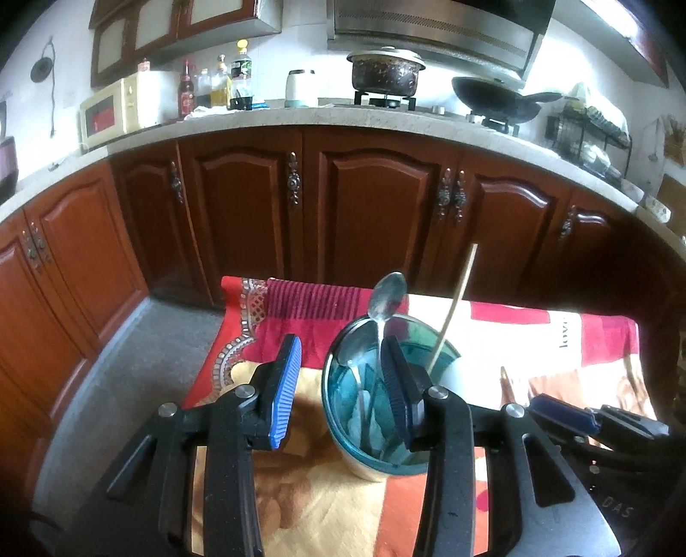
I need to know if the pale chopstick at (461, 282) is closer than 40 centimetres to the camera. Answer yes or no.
yes
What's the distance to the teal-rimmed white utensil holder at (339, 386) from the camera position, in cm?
18.3 centimetres
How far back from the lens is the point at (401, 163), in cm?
59.7 centimetres
